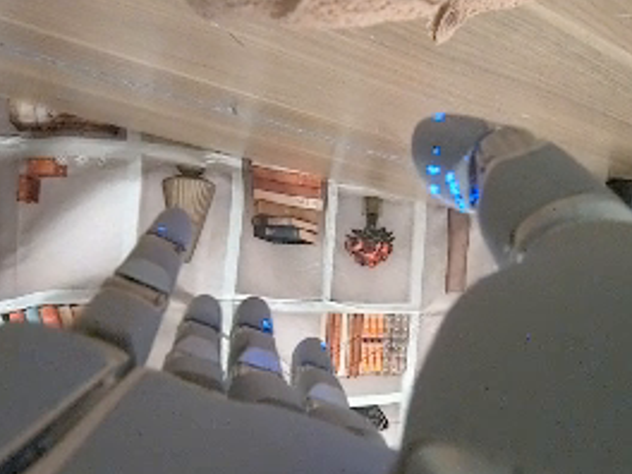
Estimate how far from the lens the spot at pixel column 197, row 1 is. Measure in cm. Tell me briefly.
Roughly 15.7 centimeters.

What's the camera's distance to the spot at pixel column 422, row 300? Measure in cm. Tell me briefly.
It's 99.3 centimeters away.

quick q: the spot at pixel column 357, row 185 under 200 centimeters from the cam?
Yes

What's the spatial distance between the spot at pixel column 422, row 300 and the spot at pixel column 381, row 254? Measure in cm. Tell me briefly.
It's about 12.2 centimeters.

